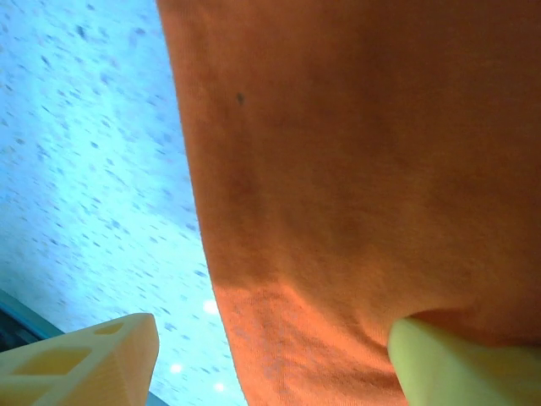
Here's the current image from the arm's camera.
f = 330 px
In camera coordinates, pixel (94, 27) has a depth of 10.4 centimetres.
The camera is separated from pixel (428, 335) by 7.6 centimetres.
The image puts pixel (246, 262) at a depth of 10.1 centimetres.
